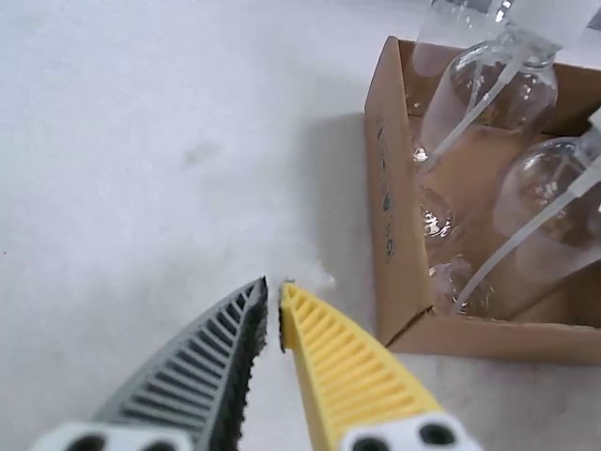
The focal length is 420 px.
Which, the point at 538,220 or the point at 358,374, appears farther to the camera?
the point at 538,220

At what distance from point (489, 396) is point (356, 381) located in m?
0.12

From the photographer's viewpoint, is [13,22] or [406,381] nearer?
[406,381]

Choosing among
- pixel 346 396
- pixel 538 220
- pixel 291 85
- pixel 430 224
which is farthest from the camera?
pixel 291 85

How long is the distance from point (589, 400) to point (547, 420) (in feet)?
0.08

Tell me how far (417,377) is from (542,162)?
104mm

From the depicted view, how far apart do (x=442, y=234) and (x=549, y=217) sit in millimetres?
104

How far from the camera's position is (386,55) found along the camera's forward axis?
0.771 feet

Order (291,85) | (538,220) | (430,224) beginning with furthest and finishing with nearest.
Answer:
(291,85)
(430,224)
(538,220)

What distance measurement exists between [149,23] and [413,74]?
0.21 meters

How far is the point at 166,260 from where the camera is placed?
203mm

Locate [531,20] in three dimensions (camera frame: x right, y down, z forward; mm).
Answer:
(74, -66, 136)

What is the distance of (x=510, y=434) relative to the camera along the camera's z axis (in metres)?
0.17

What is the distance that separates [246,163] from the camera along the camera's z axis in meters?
0.25

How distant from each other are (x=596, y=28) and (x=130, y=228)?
41.8 cm

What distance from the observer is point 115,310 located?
185mm

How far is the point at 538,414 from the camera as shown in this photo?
181 mm

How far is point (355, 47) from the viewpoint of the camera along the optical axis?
13.22 inches

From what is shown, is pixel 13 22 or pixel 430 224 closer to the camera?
pixel 430 224

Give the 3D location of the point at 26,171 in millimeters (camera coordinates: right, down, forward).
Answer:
(-143, -29, 222)

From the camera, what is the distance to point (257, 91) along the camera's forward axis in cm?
28.8

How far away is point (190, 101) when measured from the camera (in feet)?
0.89

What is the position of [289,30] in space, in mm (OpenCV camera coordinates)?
(-9, -156, 338)
